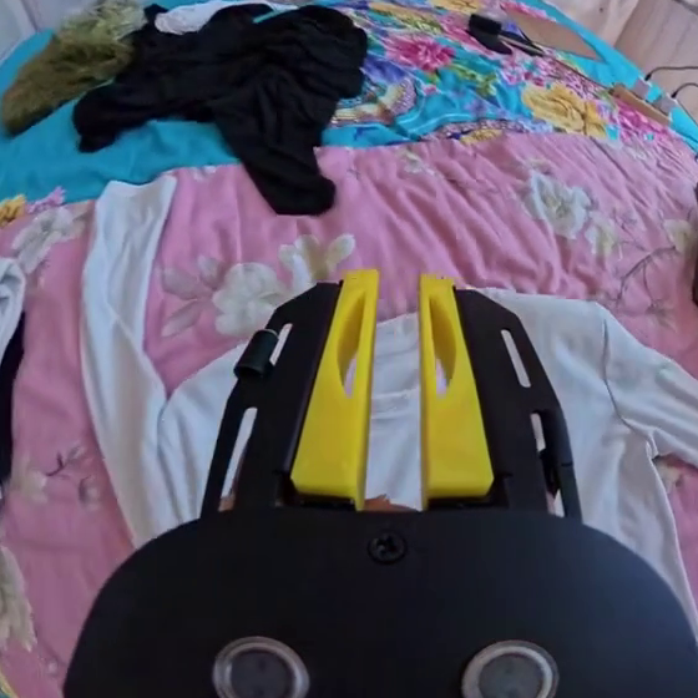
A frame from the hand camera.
What's the depth of the spot at [268, 473] in this frame? Answer: 7.1 centimeters
Out of the spot at [554, 120] and the spot at [536, 18], which one is the farther away? Answer: the spot at [536, 18]
How far off is the spot at [643, 102] from whoever took this picture? Answer: 60.9 centimeters
Does the spot at [537, 115] sit beyond the 100 centimeters mark from the camera? Answer: no
Give me the range from the camera to the spot at [525, 276]. Answer: 42.2 centimeters
Any idea how far the spot at [643, 102] is from the spot at [268, 473]? Answer: 125.1 centimeters
Give the depth of the spot at [603, 233] relative to the camera. Answer: 44.0 centimeters
